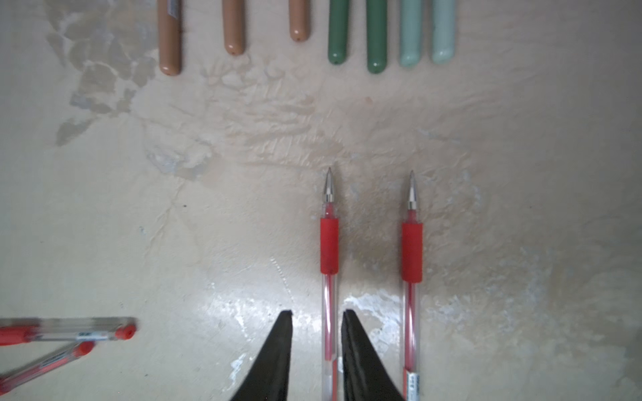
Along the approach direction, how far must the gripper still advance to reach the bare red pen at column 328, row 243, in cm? 4.0 cm
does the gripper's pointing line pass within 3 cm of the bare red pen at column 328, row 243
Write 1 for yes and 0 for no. 1
